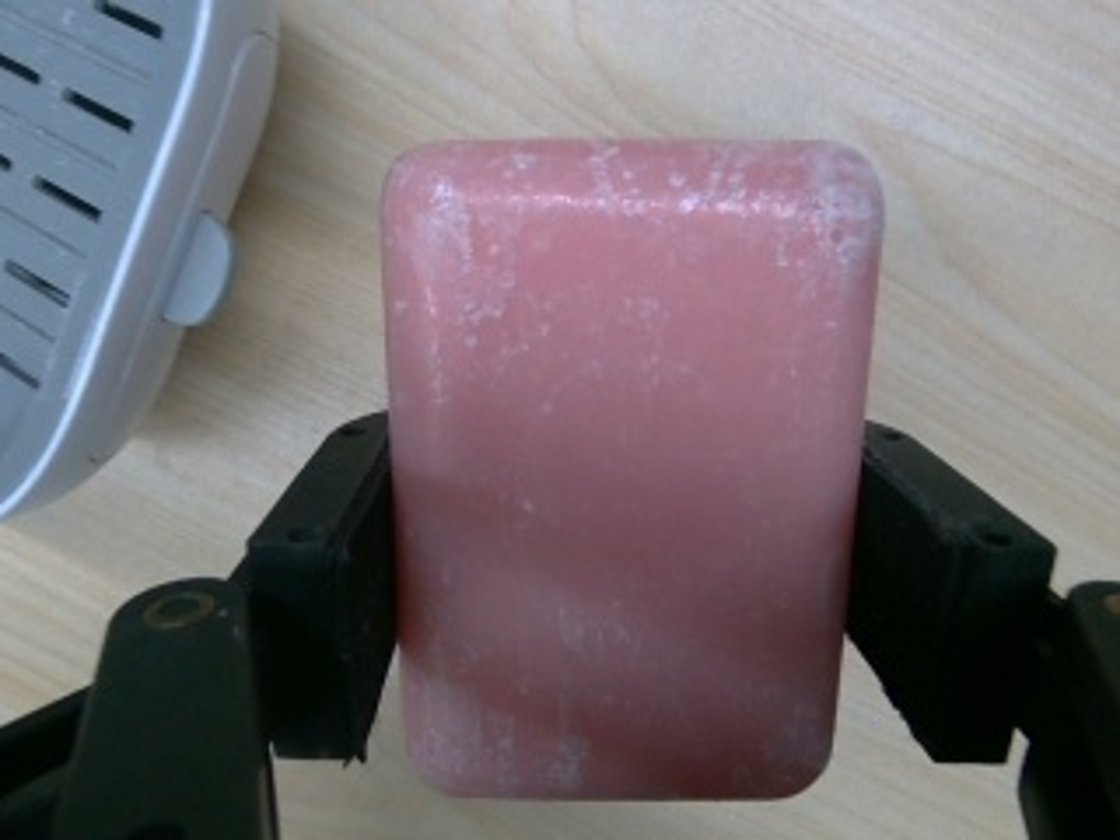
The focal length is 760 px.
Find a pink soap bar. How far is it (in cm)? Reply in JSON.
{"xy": [628, 281], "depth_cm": 7.3}
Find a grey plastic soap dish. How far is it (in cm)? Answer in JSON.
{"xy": [36, 131], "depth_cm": 13.5}
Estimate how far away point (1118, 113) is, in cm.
16.2
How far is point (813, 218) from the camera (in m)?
0.07
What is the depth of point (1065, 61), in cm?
16.1
